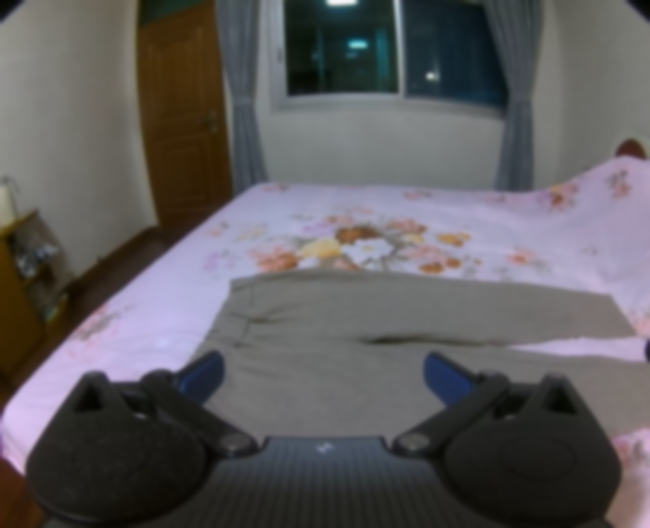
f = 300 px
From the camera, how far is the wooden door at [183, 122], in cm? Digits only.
195.5

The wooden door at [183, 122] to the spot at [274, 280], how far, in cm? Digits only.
207.5

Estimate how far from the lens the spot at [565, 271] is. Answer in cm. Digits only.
60.9

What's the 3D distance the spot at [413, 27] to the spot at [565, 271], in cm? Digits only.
191.2

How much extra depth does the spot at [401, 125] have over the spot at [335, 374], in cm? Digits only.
140.4

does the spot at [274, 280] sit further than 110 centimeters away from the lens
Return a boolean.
false

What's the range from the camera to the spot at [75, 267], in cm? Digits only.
168.1

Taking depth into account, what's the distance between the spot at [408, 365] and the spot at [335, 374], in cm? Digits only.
10.5

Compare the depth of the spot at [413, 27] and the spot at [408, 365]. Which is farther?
spot at [413, 27]

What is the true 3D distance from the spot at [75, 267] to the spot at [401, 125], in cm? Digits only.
253.1

